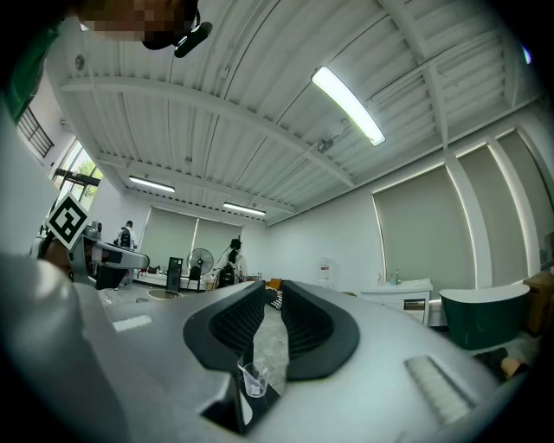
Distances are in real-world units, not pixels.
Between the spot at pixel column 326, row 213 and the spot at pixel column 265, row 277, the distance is 3.07 meters.
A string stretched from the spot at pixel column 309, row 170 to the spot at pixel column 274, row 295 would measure 2.88 meters.
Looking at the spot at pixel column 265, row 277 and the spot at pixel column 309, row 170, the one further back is the spot at pixel column 265, row 277.
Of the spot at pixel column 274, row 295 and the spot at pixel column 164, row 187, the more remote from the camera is the spot at pixel column 274, row 295.
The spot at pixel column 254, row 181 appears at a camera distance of 2.69 meters.
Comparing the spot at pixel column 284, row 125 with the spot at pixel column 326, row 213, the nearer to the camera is the spot at pixel column 284, row 125.
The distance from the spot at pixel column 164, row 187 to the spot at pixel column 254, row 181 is 2.00 meters.
